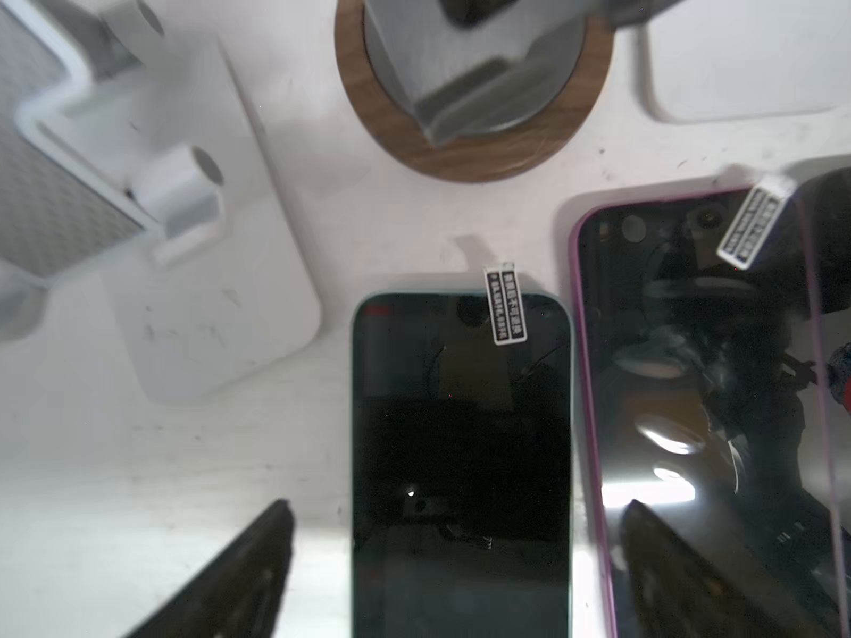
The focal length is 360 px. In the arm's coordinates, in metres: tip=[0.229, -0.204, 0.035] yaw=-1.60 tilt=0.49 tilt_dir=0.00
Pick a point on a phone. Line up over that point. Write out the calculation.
Phone: at (461, 404)
Where the gripper would land: (451, 477)
Offset right in the picture ≈ 0.003 m
Offset up in the picture ≈ 0.023 m
Picture right, in the arm's axes = (cos(yaw), sin(yaw)) = (cos(-1.60), sin(-1.60)) = (-0.029, -1.000)
Picture up, in the arm's axes = (-sin(yaw), cos(yaw)) = (1.000, -0.029)
Move = offset right × picture right + offset up × picture up = 0.003 × (-0.029, -1.000) + 0.023 × (1.000, -0.029) = (0.023, -0.004) m
Target = tip + move = (0.229, -0.204) + (0.023, -0.004) = (0.252, -0.208) m
Distance to move = √(0.023² + (-0.004)²) = 0.023 m
Lined up already (within 0.02 m)? 0.023 ≥ 0.02, so no
